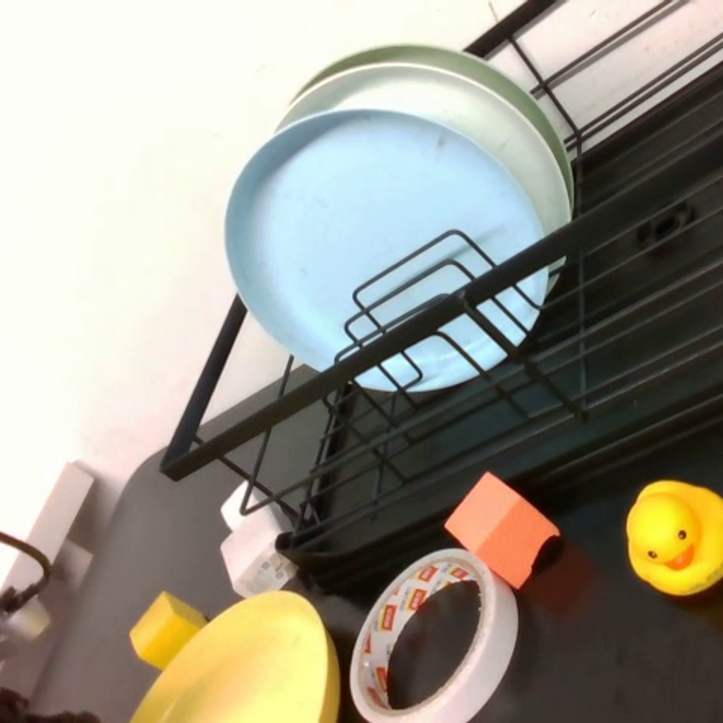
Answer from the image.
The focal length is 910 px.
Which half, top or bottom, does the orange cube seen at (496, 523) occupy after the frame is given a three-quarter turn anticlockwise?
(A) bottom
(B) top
A
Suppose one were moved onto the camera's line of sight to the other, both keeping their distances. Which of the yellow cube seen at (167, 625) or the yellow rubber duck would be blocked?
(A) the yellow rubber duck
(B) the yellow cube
B
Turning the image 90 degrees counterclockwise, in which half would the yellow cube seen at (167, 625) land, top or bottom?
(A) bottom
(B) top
A
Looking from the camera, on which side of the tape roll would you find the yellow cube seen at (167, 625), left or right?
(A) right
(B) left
B
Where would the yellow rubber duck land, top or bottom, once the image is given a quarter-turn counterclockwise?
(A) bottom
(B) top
B
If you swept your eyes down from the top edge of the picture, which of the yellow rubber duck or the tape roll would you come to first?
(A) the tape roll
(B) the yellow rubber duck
B
